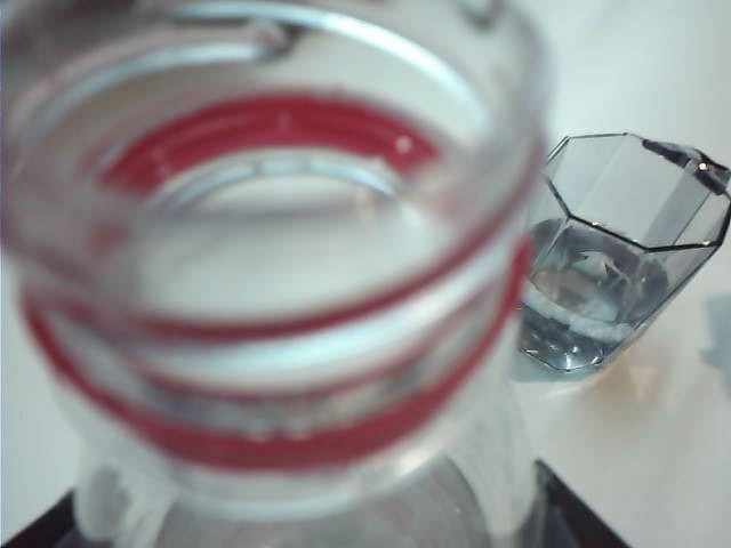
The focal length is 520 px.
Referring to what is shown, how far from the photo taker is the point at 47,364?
26.9cm

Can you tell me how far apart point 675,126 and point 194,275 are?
16.28 inches

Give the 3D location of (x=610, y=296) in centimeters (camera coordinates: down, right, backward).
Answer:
(0.9, 10.2, -22.6)

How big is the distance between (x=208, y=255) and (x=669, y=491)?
0.28 m

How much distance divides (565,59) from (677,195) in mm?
335

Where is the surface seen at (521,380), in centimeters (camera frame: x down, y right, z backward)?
(5.5, 7.7, -27.3)

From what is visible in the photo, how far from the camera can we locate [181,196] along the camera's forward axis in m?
0.36

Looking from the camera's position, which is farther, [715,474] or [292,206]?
[292,206]

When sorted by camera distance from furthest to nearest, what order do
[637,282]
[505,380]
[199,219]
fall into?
[199,219]
[505,380]
[637,282]

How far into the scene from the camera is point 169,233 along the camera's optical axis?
0.34 metres

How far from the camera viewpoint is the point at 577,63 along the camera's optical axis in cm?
52.1

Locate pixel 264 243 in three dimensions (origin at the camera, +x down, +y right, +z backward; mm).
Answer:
(-21, -73, -341)

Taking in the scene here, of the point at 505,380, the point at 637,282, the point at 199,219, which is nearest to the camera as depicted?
the point at 637,282

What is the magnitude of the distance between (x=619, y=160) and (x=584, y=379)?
114 mm

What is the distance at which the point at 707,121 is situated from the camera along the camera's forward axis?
0.46 meters

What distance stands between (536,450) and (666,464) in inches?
2.43

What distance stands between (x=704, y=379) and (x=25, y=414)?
34.5cm

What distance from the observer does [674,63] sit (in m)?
0.53

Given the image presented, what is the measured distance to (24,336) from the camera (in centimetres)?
27.8

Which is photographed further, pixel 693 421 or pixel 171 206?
pixel 171 206

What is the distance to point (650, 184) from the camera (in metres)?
0.25

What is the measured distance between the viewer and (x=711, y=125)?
0.46m

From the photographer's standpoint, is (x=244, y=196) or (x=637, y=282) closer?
(x=637, y=282)
